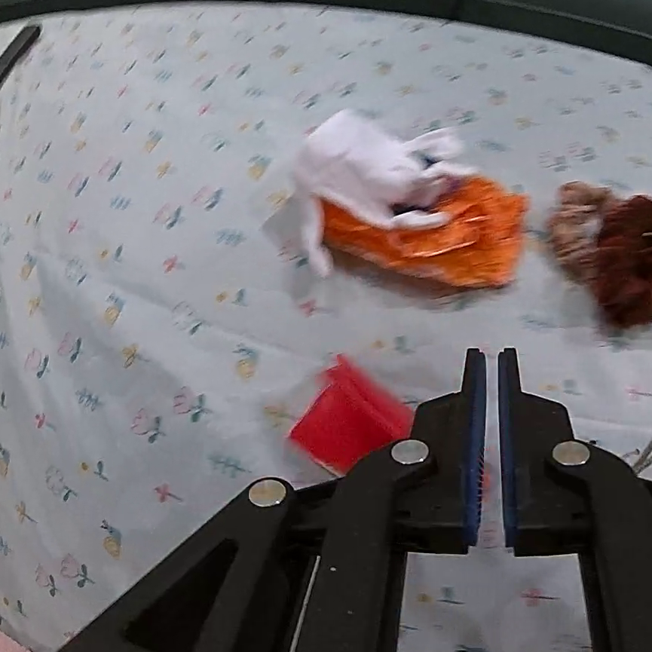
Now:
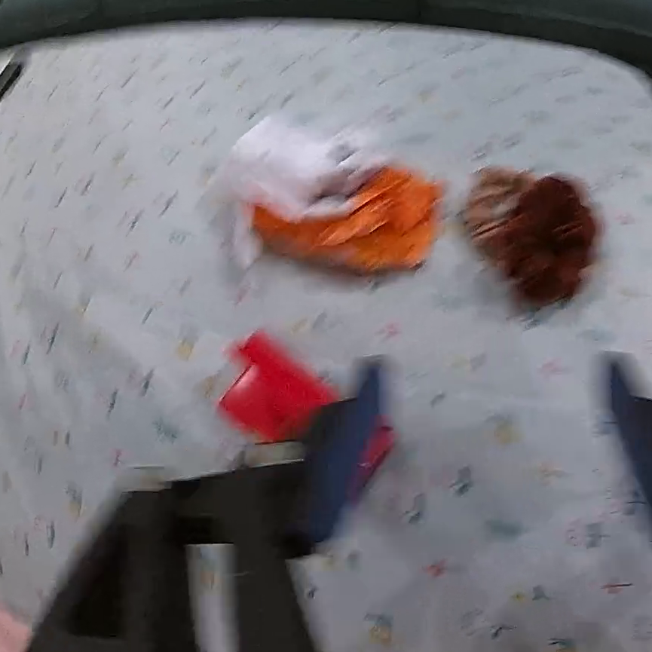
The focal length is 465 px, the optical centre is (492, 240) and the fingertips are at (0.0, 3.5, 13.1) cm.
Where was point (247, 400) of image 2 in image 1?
[324, 431]
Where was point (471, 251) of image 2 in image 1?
[557, 270]
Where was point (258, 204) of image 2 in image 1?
[333, 209]
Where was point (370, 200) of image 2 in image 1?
[460, 214]
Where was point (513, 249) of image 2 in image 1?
[613, 271]
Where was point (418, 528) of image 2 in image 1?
[512, 556]
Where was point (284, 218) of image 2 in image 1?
[364, 226]
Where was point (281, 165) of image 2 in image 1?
[362, 168]
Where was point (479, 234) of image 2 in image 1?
[566, 253]
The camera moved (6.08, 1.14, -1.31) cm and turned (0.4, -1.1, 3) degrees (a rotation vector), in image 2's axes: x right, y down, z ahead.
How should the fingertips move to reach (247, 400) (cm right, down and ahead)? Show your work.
Match in image 1: (324, 431)
Lens distortion: too large to triangulate
Depth by eye ≈ 21.5 cm
Right of the camera ≈ -13.2 cm
Down from the camera ≈ 8.6 cm
From the fingertips = (right, down, depth) − fingertips = (-13.2, 8.6, 21.5) − (0.0, 3.5, 13.1) = (-13.2, 5.1, 8.4) cm
Is that point where the fingertips would close? no
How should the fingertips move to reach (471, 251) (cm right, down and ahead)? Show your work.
Match in image 1: (557, 270)
Lens distortion: small
With the camera's turn undone = (557, 270) rotated by (-0.4, 1.1, -3) degrees = (568, 270)
Shift in x = 568 − 471 = 97 px
Pixels from centre = 568 − 492 = 76 px
Depth = (focal length × move right − pixels from centre × move ahead) / shift = (465 × 6.08 − 76 × (-1.31)) / 97 = (2827.2 − (-99.56)) / 97 = 2926.76 / 97 = 30.2 cm
Right of the camera = (x − centre x) × depth / focal length = (471 − 492) × 30.2 / 465 = -1.4 cm
Down from the camera = (y − centre y) × depth / focal length = (251 − 240) × 30.2 / 465 = 0.7 cm
From the fingertips = (right, down, depth) − fingertips = (-1.4, 0.7, 30.2) − (0.0, 3.5, 13.1) = (-1.4, -2.8, 17.1) cm
Is that point where the fingertips would close? no
